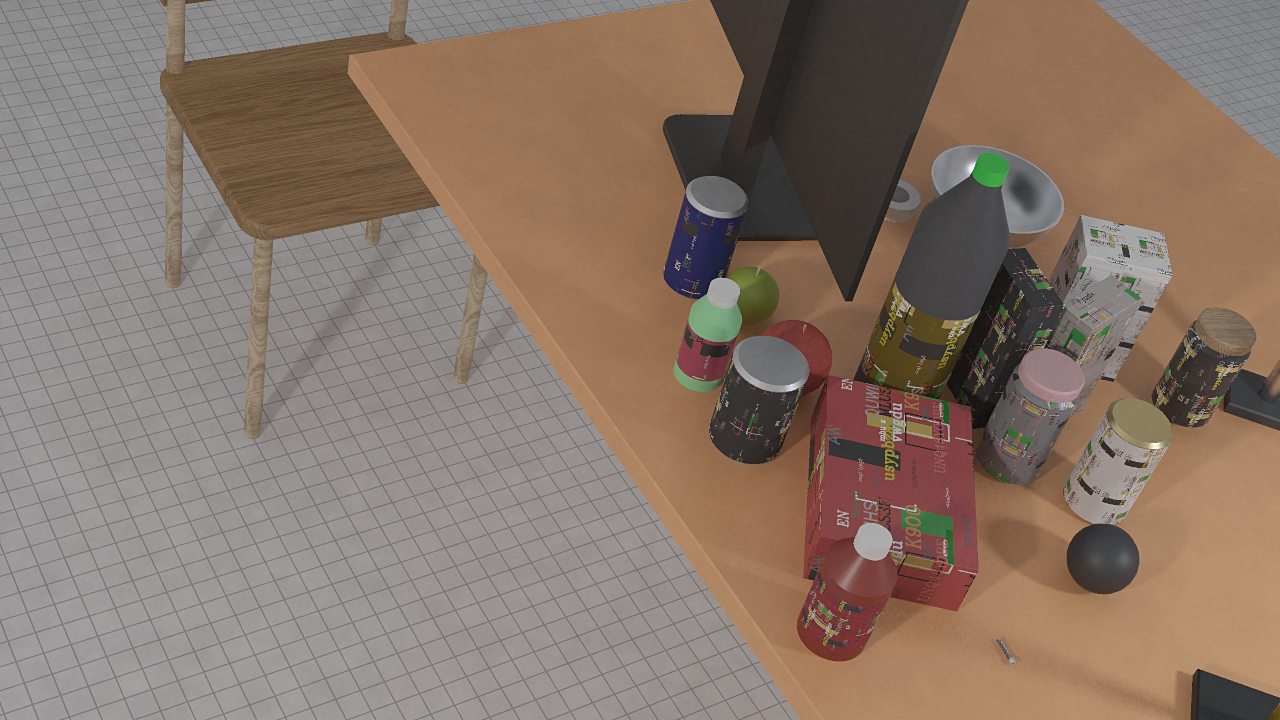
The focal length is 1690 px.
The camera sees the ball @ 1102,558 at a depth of 5.1 ft.
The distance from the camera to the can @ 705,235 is 5.7 ft.
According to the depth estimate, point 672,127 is 6.5 ft from the camera.
